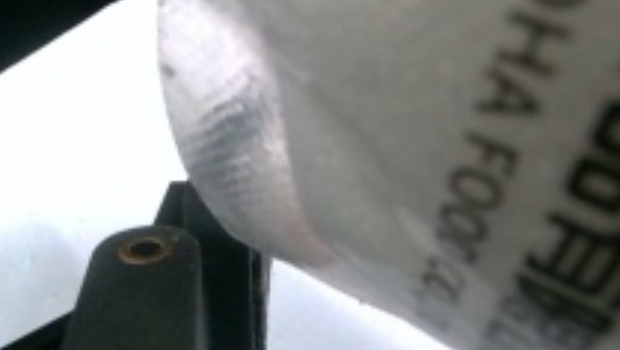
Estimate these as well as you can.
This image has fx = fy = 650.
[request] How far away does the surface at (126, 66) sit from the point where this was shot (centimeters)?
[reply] about 34.9 centimeters
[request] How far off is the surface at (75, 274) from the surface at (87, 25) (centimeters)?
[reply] about 17.7 centimeters
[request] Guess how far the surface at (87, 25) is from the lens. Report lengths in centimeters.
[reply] about 38.1 centimeters
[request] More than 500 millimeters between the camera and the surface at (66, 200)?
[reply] nope
